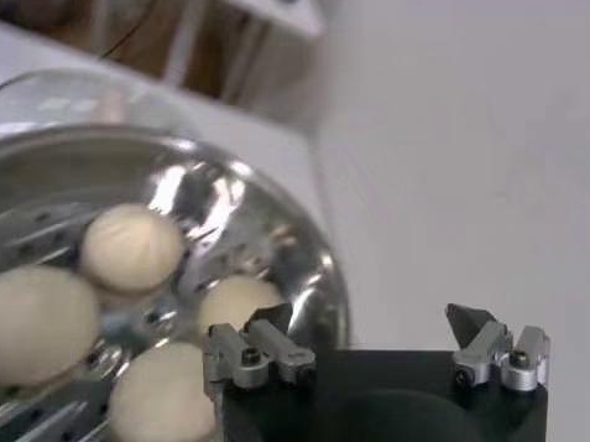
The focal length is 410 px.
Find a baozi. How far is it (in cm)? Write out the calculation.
Location: (132, 248)
Edge pixels: (113, 289), (150, 210)
Size in the image = √((150 − 113)² + (289 − 210)²) = 87 px
True size ≈ 7.2 cm
Distance = focal length × true size ÷ size in the image = 410 × 7.2 ÷ 87 = 33.9 cm
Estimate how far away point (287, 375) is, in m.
0.145
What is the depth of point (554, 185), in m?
0.414
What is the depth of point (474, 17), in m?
0.567
